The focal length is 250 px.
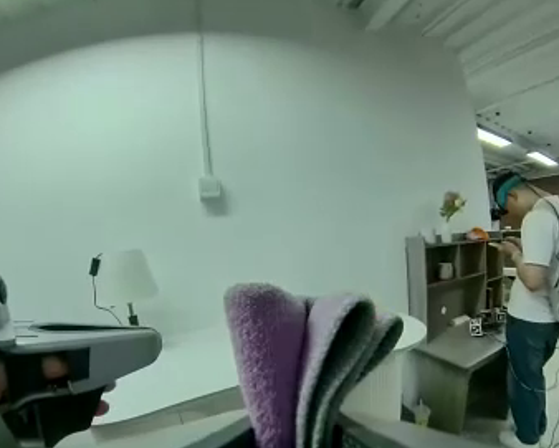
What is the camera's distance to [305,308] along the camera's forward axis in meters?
0.093

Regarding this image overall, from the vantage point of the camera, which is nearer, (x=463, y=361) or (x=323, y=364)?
(x=323, y=364)

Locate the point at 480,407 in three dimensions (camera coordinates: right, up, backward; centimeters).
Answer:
(144.3, -121.7, -114.1)

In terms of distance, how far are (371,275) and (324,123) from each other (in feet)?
2.677

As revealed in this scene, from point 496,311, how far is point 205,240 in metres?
1.729

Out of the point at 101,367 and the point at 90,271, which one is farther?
the point at 90,271

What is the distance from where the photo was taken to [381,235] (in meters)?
1.280

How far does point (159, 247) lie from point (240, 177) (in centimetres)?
45.3

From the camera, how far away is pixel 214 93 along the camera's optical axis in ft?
3.719

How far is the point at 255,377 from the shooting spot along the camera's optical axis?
75 mm

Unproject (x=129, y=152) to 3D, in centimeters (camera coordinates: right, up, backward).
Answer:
(-63.0, 32.4, -100.4)

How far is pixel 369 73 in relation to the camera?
140.1cm

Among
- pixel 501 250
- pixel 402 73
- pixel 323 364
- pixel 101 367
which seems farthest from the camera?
pixel 402 73

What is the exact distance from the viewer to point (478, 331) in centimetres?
108.2

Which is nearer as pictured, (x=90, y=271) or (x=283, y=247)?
(x=90, y=271)

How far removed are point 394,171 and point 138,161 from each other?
1.277 meters

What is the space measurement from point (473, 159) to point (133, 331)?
86.49 inches

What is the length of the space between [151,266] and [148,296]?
0.224 m

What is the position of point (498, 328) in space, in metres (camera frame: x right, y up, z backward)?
(1.312, -0.550, -1.092)

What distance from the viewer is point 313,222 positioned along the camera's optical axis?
1181 millimetres

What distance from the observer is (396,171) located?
4.452ft

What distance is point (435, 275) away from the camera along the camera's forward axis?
4.253 ft

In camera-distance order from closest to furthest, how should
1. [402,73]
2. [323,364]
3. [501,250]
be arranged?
[323,364]
[501,250]
[402,73]
